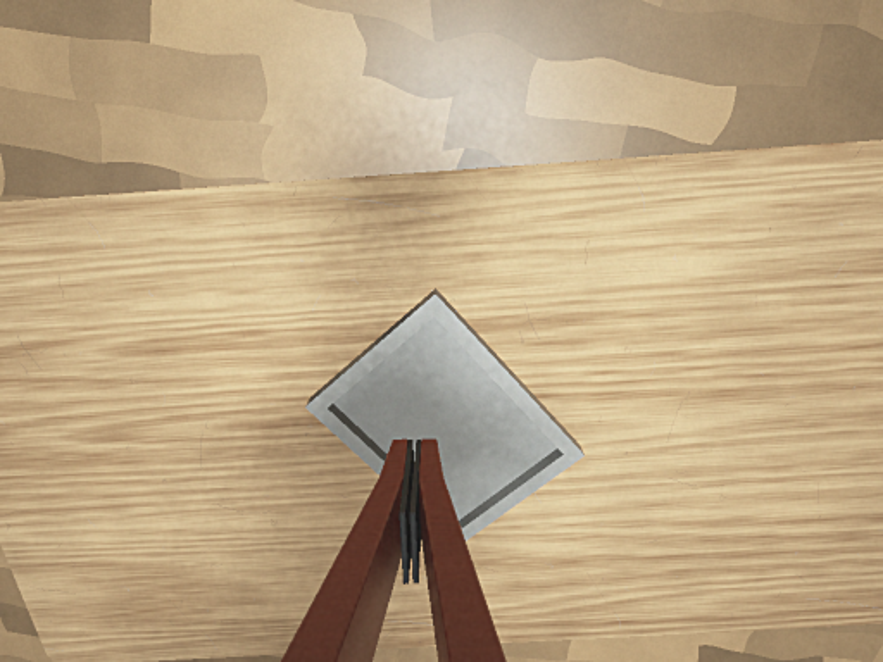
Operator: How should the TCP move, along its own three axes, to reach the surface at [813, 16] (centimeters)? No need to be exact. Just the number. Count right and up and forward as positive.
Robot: [16, 15, 10]
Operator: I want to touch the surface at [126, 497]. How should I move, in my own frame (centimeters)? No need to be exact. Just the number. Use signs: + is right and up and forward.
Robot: [-17, -9, 11]
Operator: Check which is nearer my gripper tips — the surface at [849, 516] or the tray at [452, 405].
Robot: tray at [452, 405]
